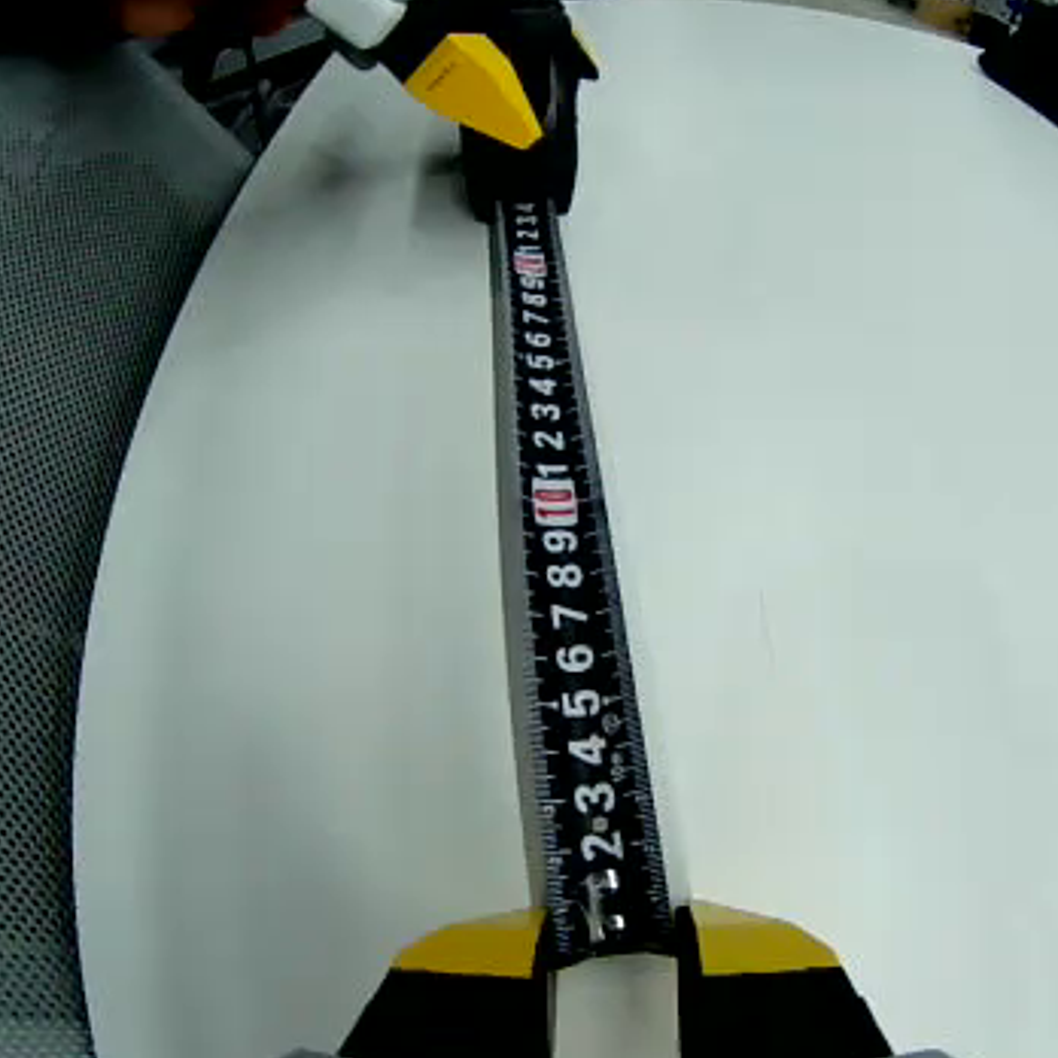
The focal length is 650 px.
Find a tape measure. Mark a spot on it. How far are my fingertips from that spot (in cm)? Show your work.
Where the fingertips would meet: pixel (615, 901), depth ~ 12.5 cm
Tape measure: pixel (576, 709), depth ~ 13.2 cm
Ahead = object depth - fingertip depth = 13.2 - 12.5 = 0.7 cm
Right of the fingertips ~ -0.8 cm
Down from the fingertips ~ -4.1 cm
Distance = sqrt(ahead**2 + right**2 + down**2) = sqrt(0.7**2 + (-0.8)**2 + (-4.1)**2) = 4.2 cm
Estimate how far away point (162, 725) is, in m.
0.141
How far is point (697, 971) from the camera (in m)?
0.084
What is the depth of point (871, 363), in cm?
18.2
